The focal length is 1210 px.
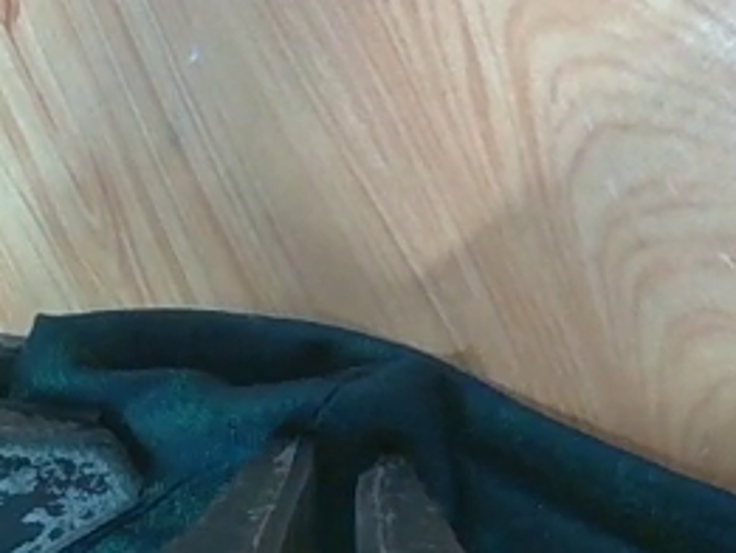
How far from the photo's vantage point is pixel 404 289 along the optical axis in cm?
15.7

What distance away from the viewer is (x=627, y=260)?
13.5cm

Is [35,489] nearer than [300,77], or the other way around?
[35,489]

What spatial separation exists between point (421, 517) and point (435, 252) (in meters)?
0.047

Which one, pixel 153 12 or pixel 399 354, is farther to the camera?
pixel 153 12

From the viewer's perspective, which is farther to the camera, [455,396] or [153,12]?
[153,12]

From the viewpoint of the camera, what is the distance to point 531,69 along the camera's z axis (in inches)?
5.46

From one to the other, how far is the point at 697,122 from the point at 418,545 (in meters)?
0.054

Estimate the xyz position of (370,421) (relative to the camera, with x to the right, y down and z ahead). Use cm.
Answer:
(0.0, 1.7, 14.4)

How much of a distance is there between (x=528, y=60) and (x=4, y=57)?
0.107 meters

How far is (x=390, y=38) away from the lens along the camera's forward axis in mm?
152

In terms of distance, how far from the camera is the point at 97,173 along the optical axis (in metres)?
0.197

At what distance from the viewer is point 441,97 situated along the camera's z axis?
0.148 m

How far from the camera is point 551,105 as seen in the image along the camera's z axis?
0.138 m

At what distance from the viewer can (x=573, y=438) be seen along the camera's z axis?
0.140m

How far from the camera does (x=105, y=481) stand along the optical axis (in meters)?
0.143

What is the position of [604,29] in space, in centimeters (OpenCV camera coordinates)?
(2.6, -2.7, 13.1)

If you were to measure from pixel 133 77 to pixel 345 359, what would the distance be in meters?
0.064

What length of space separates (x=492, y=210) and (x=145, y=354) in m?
0.045

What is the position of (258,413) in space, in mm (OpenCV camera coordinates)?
(-13, 16, 144)
